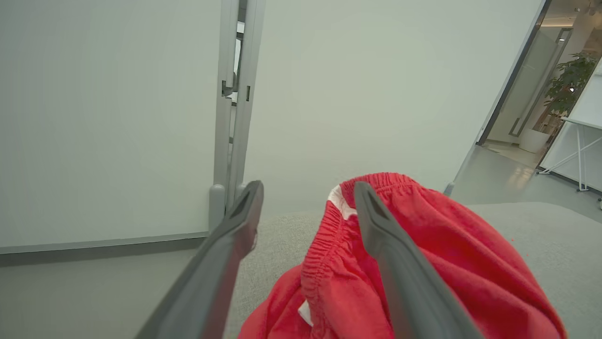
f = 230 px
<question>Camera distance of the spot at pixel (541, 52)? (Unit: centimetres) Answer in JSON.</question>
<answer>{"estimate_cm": 295.6}</answer>
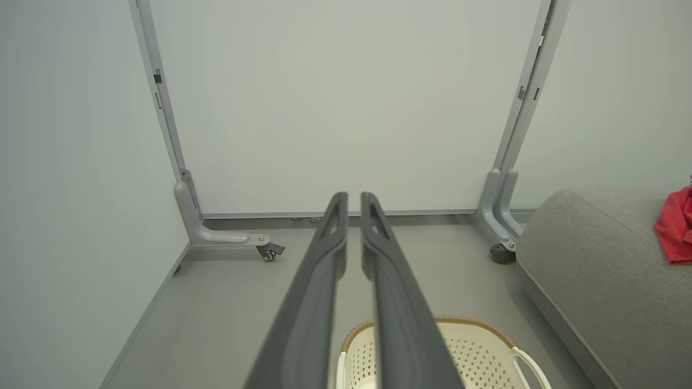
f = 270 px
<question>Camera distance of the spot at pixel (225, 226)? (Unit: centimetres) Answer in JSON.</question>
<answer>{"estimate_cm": 88.6}</answer>
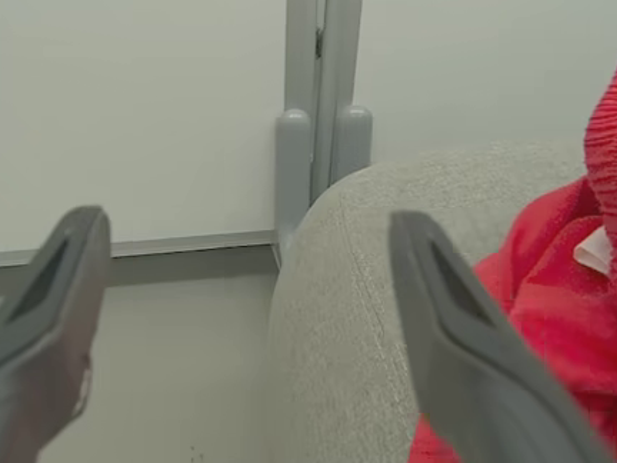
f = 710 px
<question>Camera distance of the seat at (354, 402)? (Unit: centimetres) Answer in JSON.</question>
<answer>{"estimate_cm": 33.8}</answer>
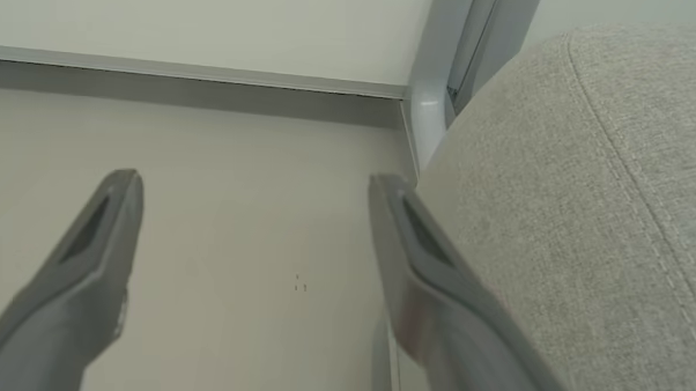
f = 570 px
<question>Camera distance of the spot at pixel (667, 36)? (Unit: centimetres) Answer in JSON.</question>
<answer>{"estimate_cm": 30.4}</answer>
